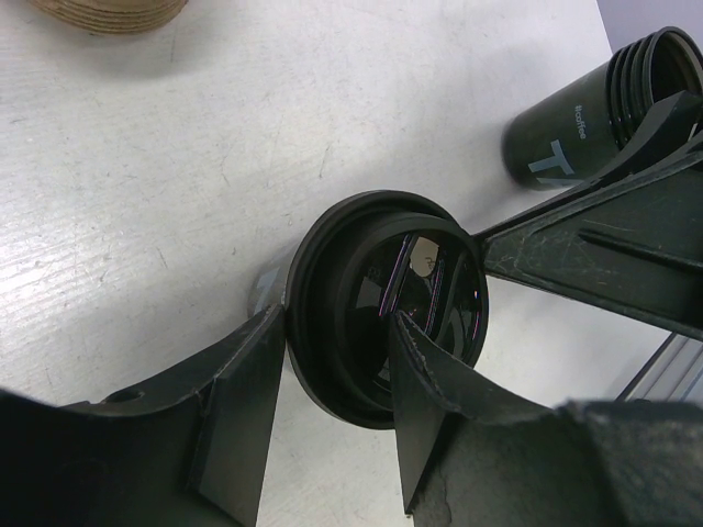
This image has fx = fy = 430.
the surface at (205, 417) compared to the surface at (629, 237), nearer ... surface at (205, 417)
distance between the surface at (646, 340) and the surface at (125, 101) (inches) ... 19.8
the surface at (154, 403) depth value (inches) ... 2.7
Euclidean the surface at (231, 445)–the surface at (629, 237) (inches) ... 5.8
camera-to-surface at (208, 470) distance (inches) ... 2.9
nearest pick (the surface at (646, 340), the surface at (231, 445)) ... surface at (231, 445)
